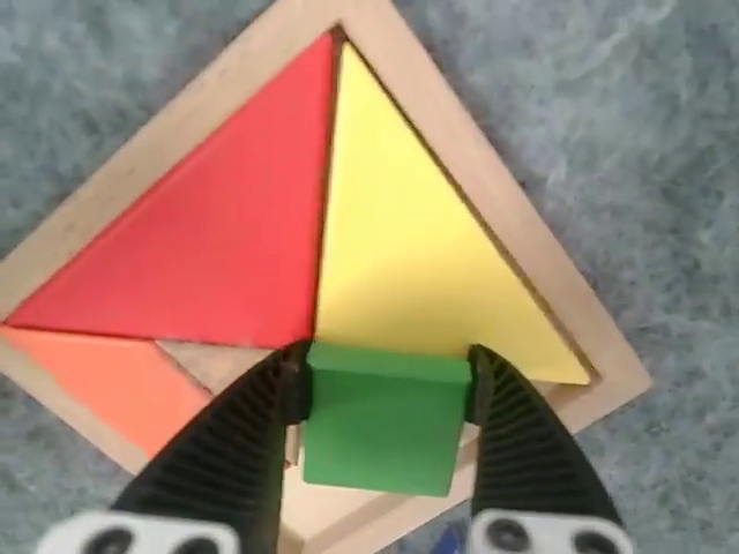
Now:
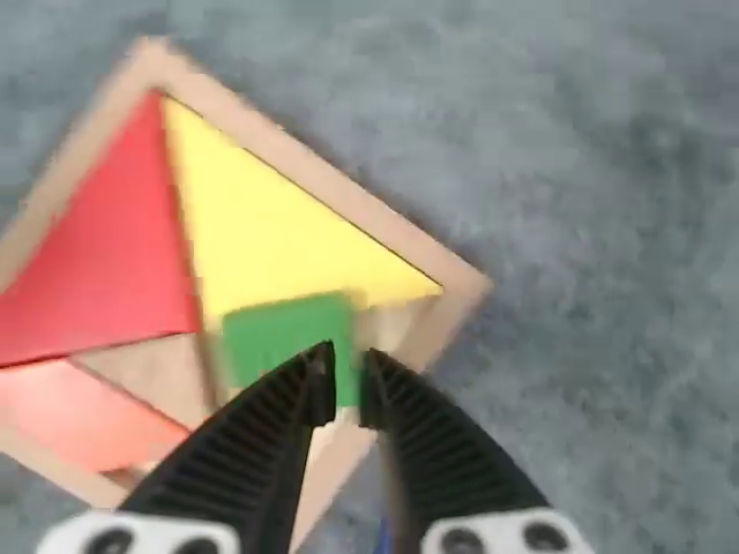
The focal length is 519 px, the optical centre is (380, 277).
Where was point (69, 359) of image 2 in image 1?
[147, 343]
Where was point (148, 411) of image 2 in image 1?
hidden
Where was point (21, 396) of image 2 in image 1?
[79, 366]
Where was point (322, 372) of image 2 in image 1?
on the gripper
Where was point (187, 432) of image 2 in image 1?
hidden
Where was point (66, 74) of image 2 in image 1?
out of view
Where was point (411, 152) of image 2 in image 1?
[626, 204]
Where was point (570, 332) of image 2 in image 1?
[701, 444]
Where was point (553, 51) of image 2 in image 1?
out of view
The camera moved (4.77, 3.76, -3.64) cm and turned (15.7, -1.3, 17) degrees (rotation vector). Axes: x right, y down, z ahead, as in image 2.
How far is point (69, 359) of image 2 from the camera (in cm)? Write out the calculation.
Same point in image 1: (147, 343)
Lens distortion: small
Corrected for the turn = (147, 343) rotated by (-15.7, 1.3, -17) degrees = (193, 565)
Parallax in y = 565 - 359 = 206 px
Pixels from centre = 565 - 277 = 288 px
Depth = (focal length * move down - pixels from centre * move ahead) / parallax = (519 * 3.76 - 288 * (-3.64)) / 206 = (1951.44 - (-1048.32)) / 206 = 2999.76 / 206 = 14.6 cm
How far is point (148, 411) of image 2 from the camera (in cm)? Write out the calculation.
Same point in image 1: hidden, so can't triangulate
Estimated depth: about 14.9 cm
